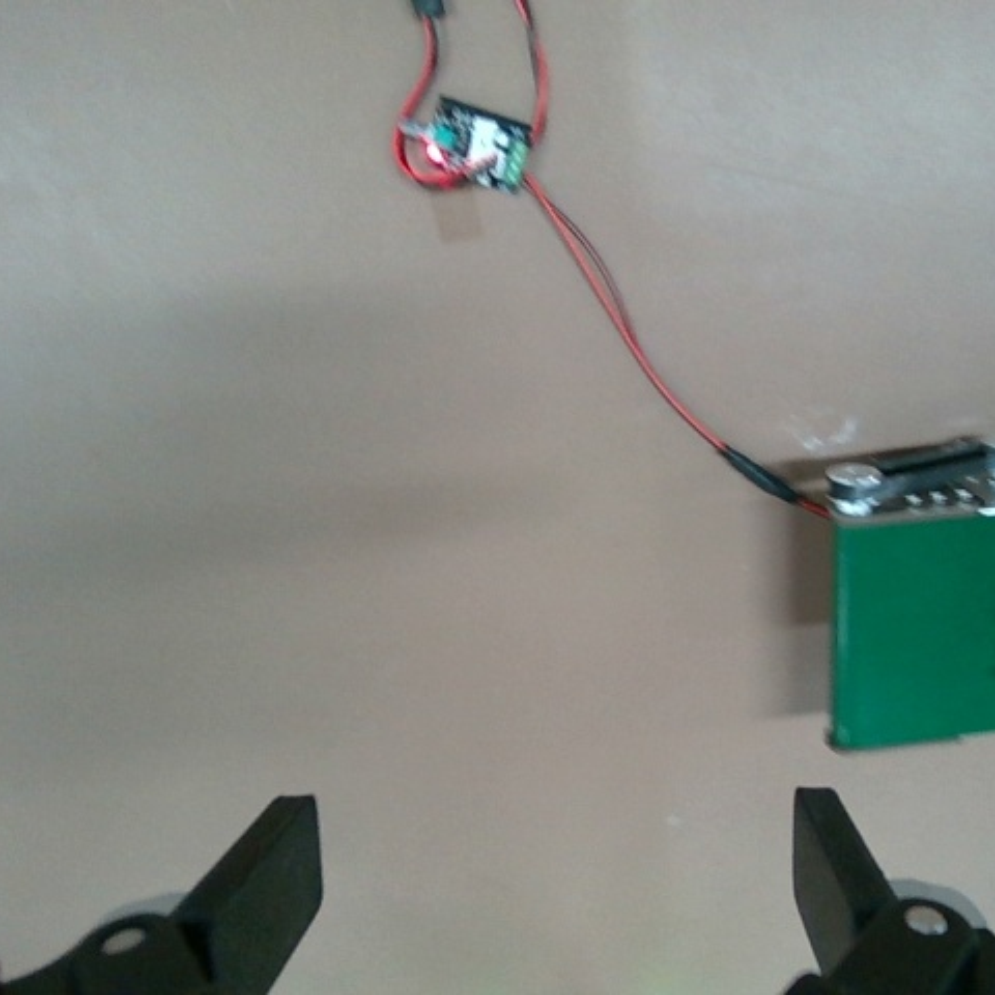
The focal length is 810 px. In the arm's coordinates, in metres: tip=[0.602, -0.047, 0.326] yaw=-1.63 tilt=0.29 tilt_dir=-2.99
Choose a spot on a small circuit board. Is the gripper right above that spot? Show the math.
Small circuit board: pixel (484, 144)
Going straight down, the gripper lands at: (555, 407)
Gap right in the image ~ -0.031 m
Gap up in the image ~ 0.143 m
Image right, in the arm's axes = (cos(yaw), sin(yaw)) = (cos(-1.63), sin(-1.63)) = (-0.059, -0.998)
Image up, in the arm's axes = (-sin(yaw), cos(yaw)) = (0.998, -0.059)
Move = gap right * image right + gap up * image up = -0.031 * (-0.059, -0.998) + 0.143 * (0.998, -0.059) = (0.145, 0.023) m
Target = tip + move = (0.602, -0.047) + (0.145, 0.023) = (0.747, -0.024) m
Distance to move = sqrt(0.145**2 + 0.023**2) = 0.147 m
Lined up (within 0.02 m)? 0.147 >= 0.02, so no
